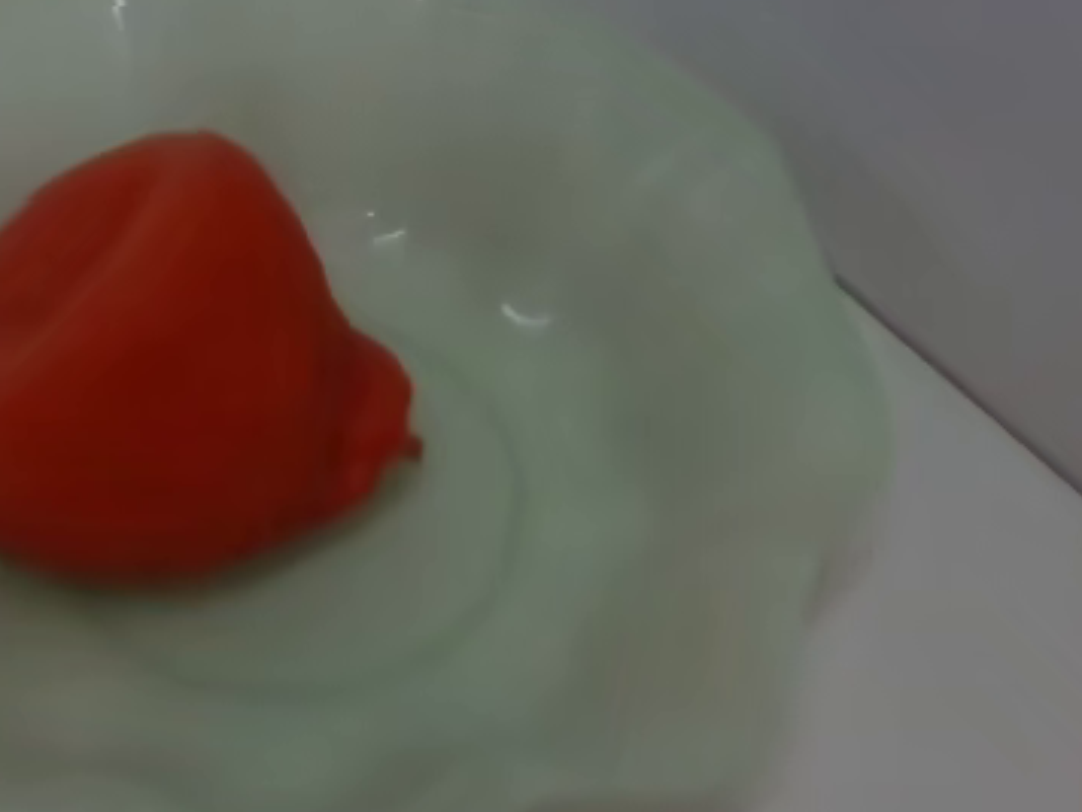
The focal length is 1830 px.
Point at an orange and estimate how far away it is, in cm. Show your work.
Pixel: (129, 363)
Endpoints: (12, 218), (249, 558)
Apparent size = sqrt((249 - 12)^2 + (558 - 218)^2) = 414 px
Actual size ≈ 7.7 cm
Distance from the camera = focal length * actual size / apparent size = 1830 * 7.7 / 414 = 34.0 cm
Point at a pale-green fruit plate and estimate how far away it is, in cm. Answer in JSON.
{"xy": [694, 533], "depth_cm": 36.2}
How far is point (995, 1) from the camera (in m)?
0.36
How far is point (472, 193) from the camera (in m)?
0.41
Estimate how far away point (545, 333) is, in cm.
40.3
